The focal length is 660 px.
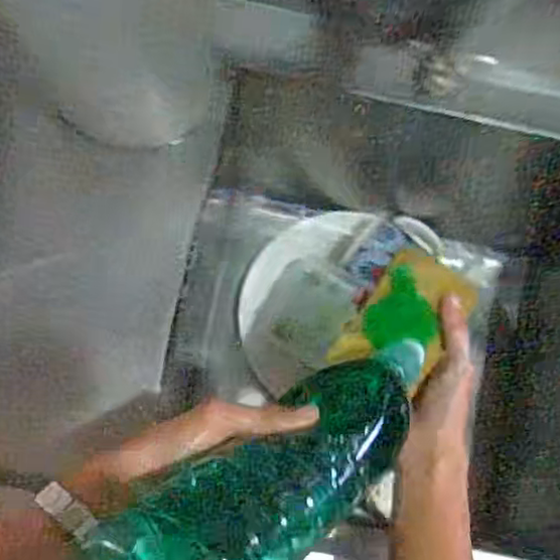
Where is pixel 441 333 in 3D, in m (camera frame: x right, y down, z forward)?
(0.119, 0.044, 0.495)

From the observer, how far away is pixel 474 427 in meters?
0.812

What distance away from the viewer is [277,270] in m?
0.825

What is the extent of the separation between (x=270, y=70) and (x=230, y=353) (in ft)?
1.028

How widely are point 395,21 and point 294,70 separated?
10.7cm

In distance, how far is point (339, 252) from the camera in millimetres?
805

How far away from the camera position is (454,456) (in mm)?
457

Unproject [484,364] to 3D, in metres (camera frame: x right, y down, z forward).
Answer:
(0.256, 0.111, 0.830)

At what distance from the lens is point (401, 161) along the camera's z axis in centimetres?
82.9

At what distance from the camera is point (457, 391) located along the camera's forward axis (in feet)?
1.559

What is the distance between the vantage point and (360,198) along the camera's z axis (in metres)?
0.855

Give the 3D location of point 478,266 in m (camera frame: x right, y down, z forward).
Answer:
(0.247, -0.008, 0.854)

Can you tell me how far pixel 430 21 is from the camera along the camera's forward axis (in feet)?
2.289

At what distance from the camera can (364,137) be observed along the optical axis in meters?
0.801
